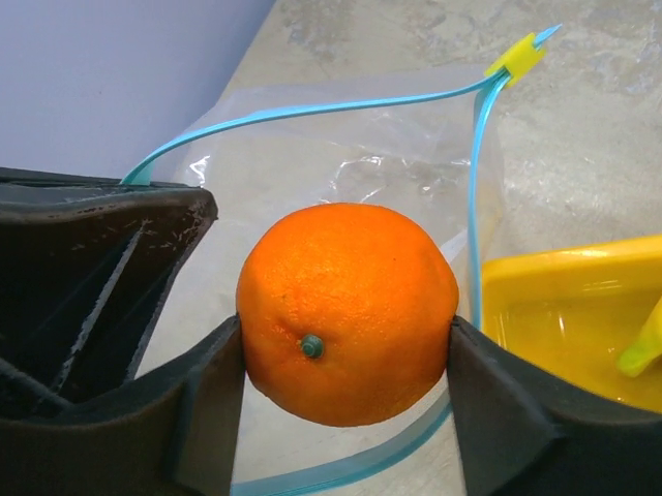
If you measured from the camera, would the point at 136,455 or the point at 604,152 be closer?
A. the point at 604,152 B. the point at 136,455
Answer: B. the point at 136,455
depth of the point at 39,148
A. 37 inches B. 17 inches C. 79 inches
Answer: B. 17 inches
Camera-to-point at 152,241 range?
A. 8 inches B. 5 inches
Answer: B. 5 inches
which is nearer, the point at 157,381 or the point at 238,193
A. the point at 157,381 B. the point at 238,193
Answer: A. the point at 157,381
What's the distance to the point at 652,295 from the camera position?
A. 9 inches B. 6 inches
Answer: A. 9 inches
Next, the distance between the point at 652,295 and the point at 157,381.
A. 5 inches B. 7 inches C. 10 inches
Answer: C. 10 inches
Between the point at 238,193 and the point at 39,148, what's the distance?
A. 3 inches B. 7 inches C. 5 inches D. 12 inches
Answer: B. 7 inches
